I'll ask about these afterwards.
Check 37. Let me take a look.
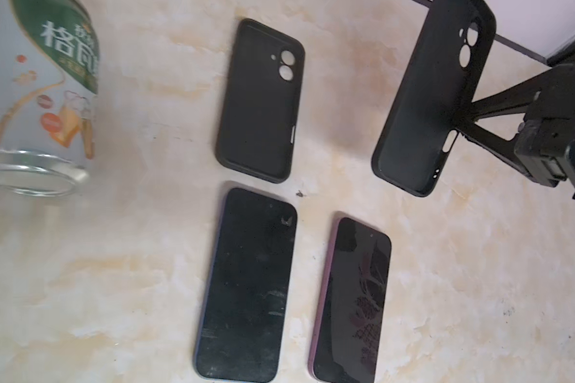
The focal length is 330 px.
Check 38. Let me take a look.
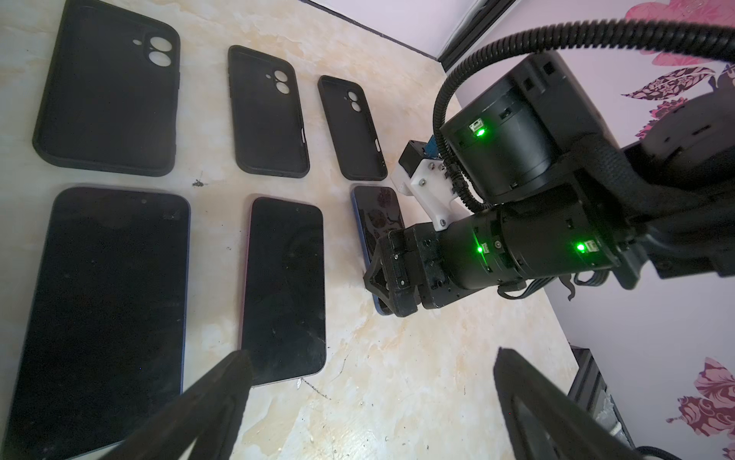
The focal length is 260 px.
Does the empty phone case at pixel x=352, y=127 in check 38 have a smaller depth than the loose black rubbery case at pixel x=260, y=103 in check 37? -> Nope
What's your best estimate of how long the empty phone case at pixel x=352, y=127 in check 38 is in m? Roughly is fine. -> 0.15
